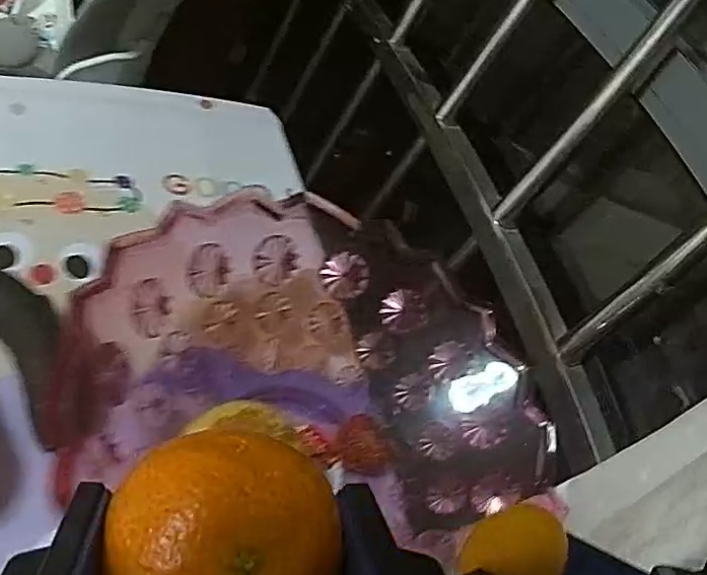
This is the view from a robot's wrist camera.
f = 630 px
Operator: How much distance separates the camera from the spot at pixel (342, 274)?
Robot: 14.8 inches.
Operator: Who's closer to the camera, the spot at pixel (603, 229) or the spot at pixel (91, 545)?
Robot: The spot at pixel (91, 545).
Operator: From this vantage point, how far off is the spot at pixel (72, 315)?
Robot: 9.6 inches.
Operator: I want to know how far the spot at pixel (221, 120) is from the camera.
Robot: 19.2 inches.
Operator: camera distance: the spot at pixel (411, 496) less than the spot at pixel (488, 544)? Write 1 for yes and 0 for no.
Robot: 0
